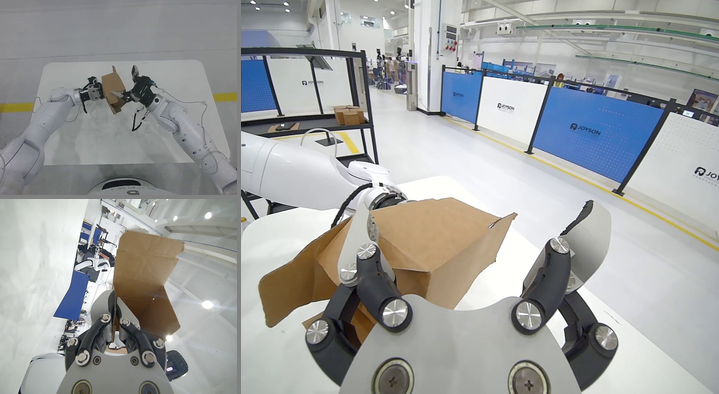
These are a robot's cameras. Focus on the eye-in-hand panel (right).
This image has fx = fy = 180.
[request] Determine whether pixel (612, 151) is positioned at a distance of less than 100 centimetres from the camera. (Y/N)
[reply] N
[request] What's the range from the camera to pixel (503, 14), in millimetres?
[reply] The depth is 4014 millimetres.
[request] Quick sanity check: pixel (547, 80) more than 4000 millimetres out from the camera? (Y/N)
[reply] N
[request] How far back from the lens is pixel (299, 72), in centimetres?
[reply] Somewhere near 259.1 centimetres.
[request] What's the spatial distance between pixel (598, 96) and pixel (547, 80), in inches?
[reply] Somewhere around 32.6 inches.
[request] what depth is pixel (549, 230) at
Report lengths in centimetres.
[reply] 146.2 centimetres from the camera.
